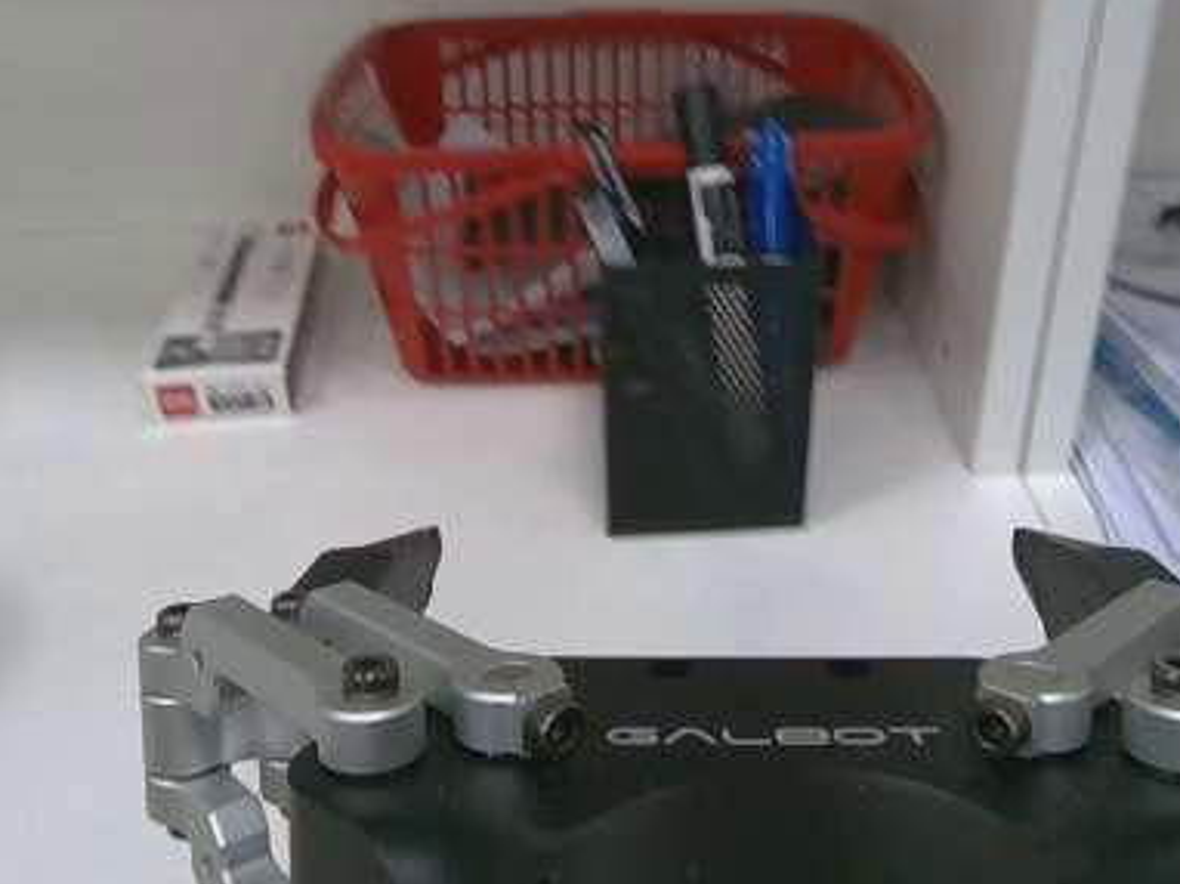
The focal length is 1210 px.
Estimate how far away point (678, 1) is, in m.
0.611
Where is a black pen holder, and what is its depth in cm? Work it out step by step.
Location: (705, 384)
Opposite edges: (603, 384), (813, 384)
Size in the image = 813 − 603 = 210 px
Physical size ≈ 7.0 cm
Distance from the camera = focal length × physical size / size in the image = 1210 × 7.0 / 210 = 40.3 cm
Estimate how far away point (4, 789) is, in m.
0.337
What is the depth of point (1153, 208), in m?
0.608
